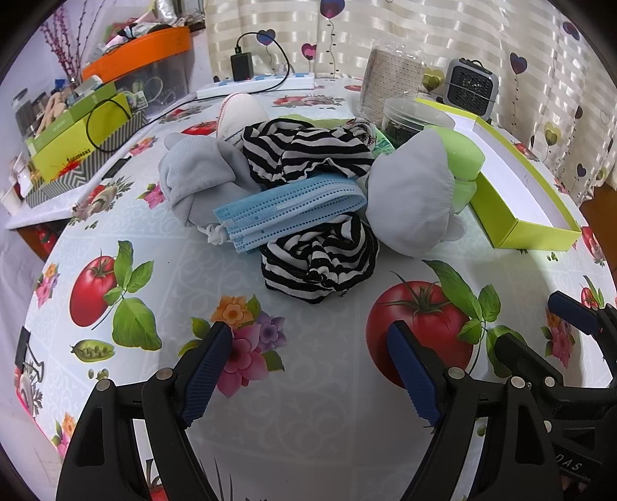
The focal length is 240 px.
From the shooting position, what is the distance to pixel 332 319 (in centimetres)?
12.5

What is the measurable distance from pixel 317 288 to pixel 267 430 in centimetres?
7.6

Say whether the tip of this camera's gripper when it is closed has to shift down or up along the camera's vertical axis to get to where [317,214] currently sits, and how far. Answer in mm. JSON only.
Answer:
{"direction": "up", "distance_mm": 61}

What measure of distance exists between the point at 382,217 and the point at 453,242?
7.8 centimetres

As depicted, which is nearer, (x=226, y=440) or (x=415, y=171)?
(x=226, y=440)

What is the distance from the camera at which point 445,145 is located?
0.13 meters

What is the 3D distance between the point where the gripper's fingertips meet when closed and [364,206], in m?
0.07

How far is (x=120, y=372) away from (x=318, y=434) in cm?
12.3

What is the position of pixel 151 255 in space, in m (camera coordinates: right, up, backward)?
(-0.119, 0.005, -0.153)

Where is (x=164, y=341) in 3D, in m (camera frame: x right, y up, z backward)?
(-0.085, -0.047, -0.116)

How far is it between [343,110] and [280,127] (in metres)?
0.22

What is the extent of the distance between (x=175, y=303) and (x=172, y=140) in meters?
0.11

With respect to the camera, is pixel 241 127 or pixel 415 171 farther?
pixel 241 127

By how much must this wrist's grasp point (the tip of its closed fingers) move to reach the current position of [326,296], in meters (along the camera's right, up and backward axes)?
(0.011, 0.015, -0.003)

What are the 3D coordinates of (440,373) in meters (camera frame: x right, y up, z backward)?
(0.048, -0.040, -0.070)

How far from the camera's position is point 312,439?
0.09 m

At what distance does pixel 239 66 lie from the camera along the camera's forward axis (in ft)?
1.18

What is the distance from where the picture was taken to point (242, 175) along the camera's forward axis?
0.14 m

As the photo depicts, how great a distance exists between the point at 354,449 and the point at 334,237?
4.37 inches

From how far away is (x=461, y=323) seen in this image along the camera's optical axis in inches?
4.69

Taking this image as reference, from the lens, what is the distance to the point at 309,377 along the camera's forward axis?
10.8cm

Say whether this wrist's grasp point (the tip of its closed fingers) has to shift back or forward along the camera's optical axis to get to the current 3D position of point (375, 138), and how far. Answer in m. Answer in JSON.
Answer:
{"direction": "forward", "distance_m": 0.050}

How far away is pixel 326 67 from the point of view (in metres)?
0.45

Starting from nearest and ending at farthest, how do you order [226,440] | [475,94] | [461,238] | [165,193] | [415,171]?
[226,440]
[415,171]
[165,193]
[461,238]
[475,94]

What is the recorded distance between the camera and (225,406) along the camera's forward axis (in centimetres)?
9.8

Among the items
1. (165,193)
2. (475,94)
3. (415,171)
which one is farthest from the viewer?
(475,94)
